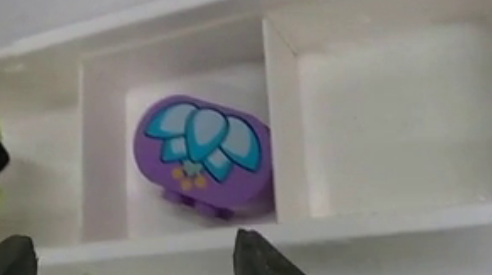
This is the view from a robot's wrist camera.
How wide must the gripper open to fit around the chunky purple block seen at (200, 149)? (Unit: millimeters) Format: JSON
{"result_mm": 41}
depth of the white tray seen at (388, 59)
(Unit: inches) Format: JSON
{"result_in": 10.6}
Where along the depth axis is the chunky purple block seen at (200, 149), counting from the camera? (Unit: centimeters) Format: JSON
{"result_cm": 26.4}
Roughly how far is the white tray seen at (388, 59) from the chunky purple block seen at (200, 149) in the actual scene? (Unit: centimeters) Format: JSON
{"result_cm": 8.4}
